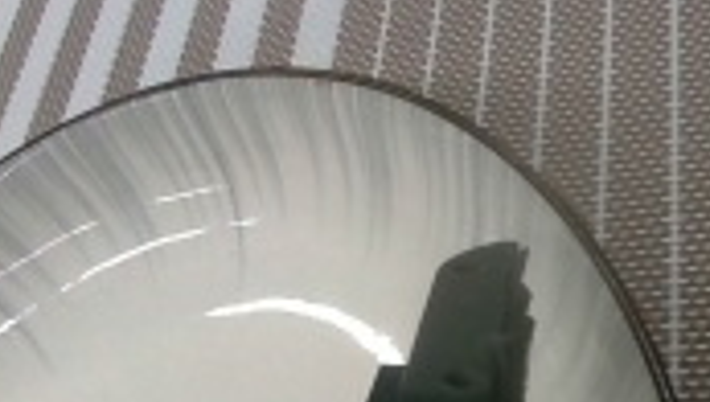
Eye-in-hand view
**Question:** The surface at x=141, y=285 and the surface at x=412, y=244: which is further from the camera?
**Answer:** The surface at x=141, y=285 is the more distant one.

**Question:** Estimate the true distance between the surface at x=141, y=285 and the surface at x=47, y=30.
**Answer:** About 11.1 cm apart.

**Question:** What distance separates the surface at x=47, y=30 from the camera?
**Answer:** Looks like 26.9 cm.

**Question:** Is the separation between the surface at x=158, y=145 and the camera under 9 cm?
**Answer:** No.

